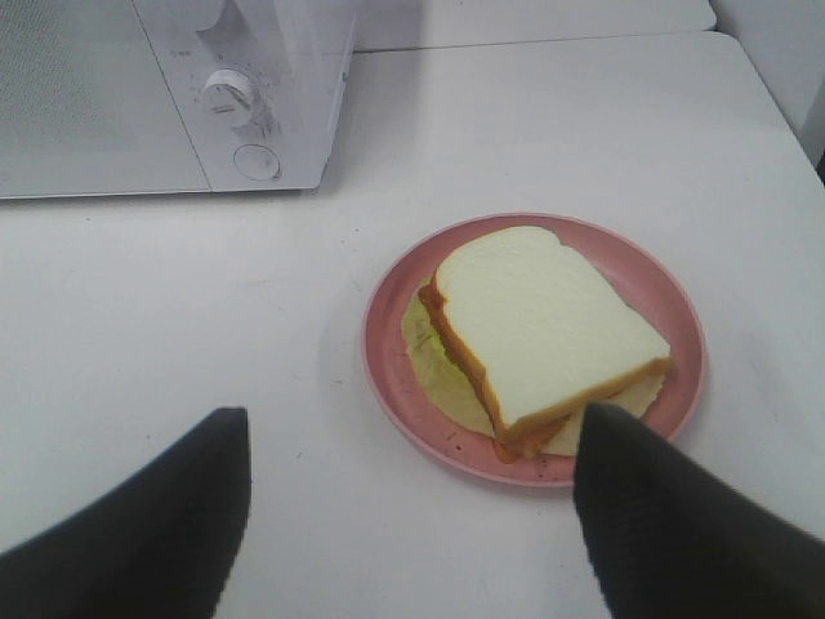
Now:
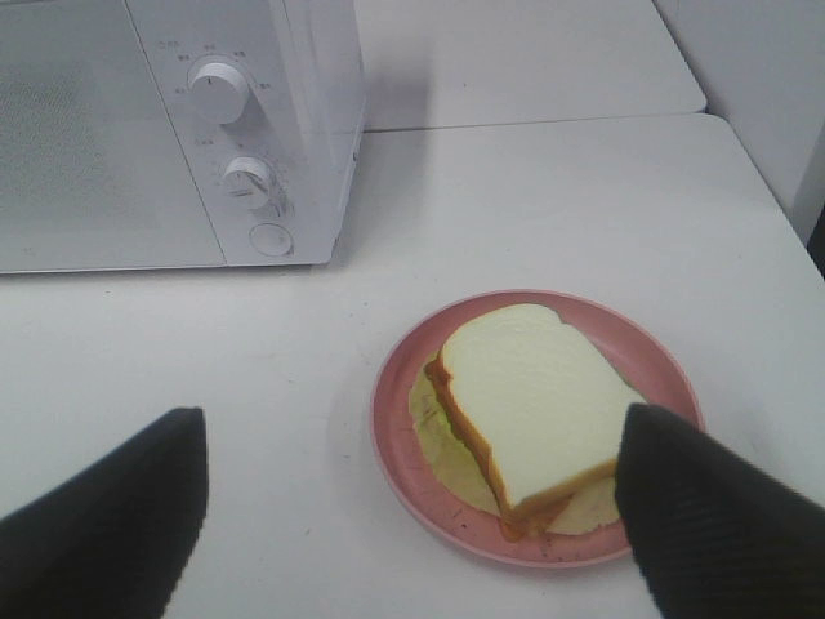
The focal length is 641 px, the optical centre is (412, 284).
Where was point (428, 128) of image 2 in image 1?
[422, 48]
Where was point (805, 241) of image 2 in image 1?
[815, 163]
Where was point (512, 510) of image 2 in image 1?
[507, 430]
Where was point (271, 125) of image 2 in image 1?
[252, 33]
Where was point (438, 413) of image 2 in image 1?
[432, 337]
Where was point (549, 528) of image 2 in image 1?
[545, 448]
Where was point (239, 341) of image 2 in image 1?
[226, 268]
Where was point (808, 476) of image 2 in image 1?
[811, 397]
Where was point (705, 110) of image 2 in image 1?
[715, 28]
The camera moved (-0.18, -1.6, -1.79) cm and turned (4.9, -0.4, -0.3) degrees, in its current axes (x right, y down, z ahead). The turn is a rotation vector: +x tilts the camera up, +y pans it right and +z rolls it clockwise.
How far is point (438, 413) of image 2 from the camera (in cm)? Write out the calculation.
In image 1: (432, 337)
Lens distortion: small
With the camera's turn undone = (432, 337) rotated by (-4.9, 0.4, 0.3) degrees = (436, 393)
Shift in y = 393 - 413 = -20 px
Pixels from centre = 393 - 284 = 109 px
Depth = (focal length * move down - pixels from centre * move ahead) / shift = (641 * (-1.6) - 109 * (-1.79)) / (-20) = (-1025.6 - (-195.11)) / (-20) = -830.49 / (-20) = 41.5 cm
